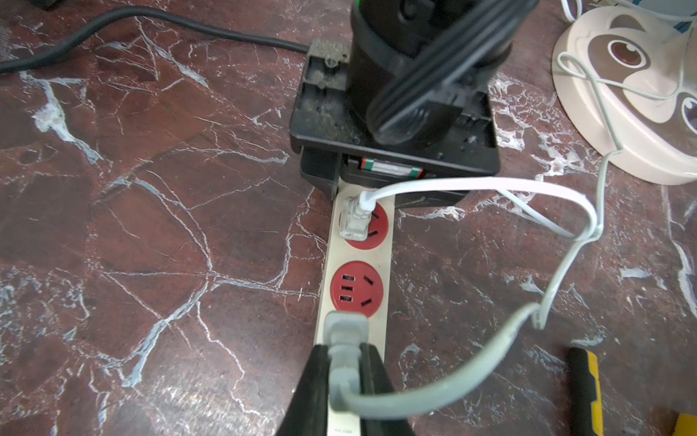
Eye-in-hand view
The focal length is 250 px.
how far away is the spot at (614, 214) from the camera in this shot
~26.0 cm

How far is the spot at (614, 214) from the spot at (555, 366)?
~16.3 cm

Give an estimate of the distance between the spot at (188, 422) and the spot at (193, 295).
~7.6 cm

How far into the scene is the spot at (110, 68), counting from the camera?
~21.9 cm

